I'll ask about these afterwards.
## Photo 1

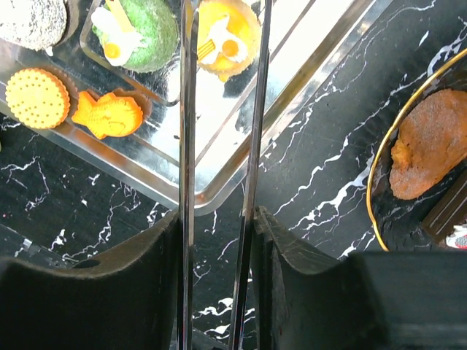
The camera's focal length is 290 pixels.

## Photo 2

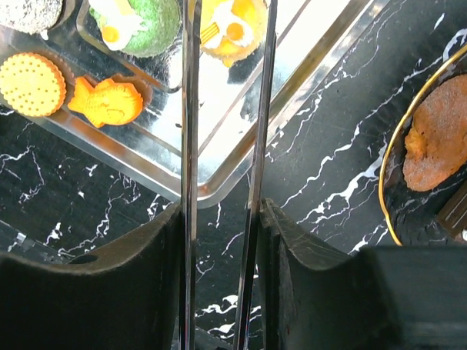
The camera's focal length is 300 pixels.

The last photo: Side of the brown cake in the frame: right.
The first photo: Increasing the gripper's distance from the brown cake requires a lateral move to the left.
